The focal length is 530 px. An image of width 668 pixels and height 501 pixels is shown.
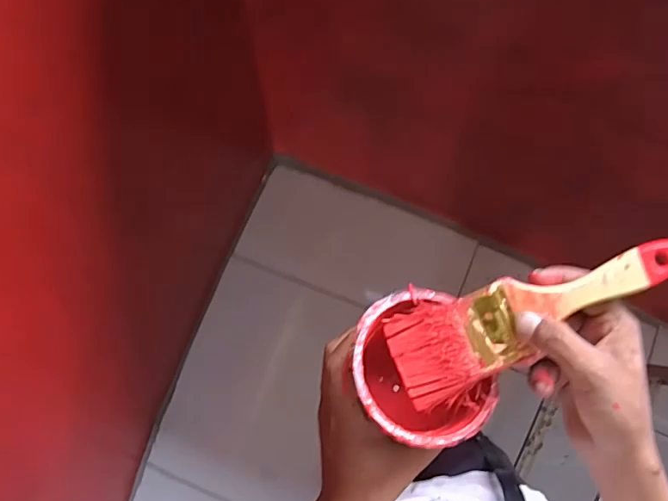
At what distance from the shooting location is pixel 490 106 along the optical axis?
0.888 m

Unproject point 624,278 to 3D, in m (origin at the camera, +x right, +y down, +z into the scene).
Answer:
(0.168, 0.010, 0.277)

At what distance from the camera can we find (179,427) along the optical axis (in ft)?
4.103

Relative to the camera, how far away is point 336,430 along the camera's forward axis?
1.061ft

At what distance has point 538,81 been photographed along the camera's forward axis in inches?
31.05

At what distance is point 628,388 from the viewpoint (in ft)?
0.838

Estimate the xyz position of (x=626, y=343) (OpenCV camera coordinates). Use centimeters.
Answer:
(16.9, 4.8, 27.1)

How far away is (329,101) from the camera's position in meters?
1.068

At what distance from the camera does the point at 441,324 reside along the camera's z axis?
29.9cm

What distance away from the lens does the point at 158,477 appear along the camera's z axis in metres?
1.219

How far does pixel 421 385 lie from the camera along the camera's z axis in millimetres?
299
